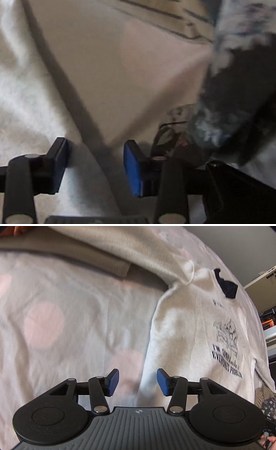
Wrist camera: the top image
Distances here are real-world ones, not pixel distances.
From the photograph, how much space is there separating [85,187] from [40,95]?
0.086 metres

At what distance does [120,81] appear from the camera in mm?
190

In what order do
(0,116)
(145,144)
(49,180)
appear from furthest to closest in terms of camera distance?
(0,116), (145,144), (49,180)

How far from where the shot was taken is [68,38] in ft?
0.683

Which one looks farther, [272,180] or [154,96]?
[154,96]

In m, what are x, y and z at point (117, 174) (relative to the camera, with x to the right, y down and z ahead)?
(-0.013, 0.043, 0.176)

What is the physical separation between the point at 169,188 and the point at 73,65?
15.1cm

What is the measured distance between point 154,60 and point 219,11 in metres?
0.069

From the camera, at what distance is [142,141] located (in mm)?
179

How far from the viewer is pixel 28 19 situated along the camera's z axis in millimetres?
226

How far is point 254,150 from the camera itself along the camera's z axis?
14.8 cm

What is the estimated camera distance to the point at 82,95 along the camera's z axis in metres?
0.197

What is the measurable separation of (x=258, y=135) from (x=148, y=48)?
0.099 metres

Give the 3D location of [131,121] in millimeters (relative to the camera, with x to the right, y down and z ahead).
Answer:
(-4, 7, 183)

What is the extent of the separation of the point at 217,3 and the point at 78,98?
4.86 inches

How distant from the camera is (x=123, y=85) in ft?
0.619

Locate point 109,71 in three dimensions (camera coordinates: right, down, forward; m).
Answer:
(-0.021, -0.030, 0.193)

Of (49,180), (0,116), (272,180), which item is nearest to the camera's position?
(49,180)

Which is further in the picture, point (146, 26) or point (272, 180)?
point (146, 26)

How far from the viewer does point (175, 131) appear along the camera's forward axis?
0.548 ft

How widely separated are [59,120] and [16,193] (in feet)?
0.397

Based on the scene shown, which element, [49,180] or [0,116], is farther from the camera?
[0,116]

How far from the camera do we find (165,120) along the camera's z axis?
17.6cm
